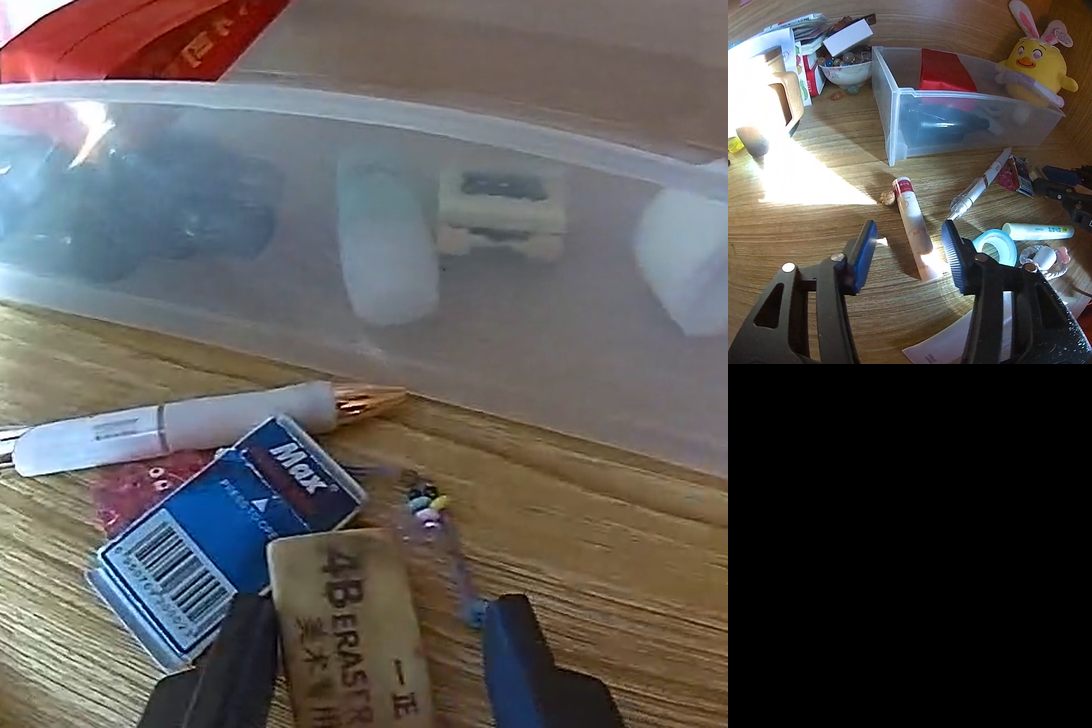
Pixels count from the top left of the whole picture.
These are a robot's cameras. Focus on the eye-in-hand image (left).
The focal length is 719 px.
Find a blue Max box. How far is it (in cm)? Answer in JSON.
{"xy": [226, 542], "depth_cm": 13.4}
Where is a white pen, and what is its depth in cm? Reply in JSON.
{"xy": [144, 431], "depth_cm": 15.0}
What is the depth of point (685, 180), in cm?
9.4
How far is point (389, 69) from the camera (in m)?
0.248
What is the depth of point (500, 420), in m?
0.160
